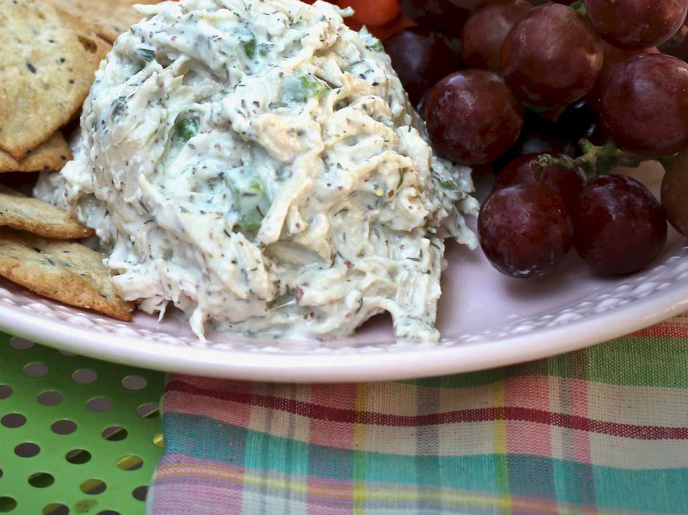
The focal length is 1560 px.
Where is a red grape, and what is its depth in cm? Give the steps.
Position in the image: (551, 56)
Endpoints: (523, 99), (579, 15)
Size in the image = √((579 - 523)² + (99 - 15)²) = 101 px
True size ≈ 2.1 cm
Depth = focal length · true size / size in the image = 1560 · 2.1 / 101 = 32.4 cm
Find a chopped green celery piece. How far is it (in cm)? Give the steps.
Position in the image: (247, 196)
Endpoints: (239, 166), (257, 229)
Size in the image = √((257 - 239)² + (229 - 166)²) = 66 px
True size ≈ 1.3 cm
Depth = focal length · true size / size in the image = 1560 · 1.3 / 66 = 30.7 cm
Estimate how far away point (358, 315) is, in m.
0.309
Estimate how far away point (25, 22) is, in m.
0.362
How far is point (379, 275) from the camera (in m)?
0.311
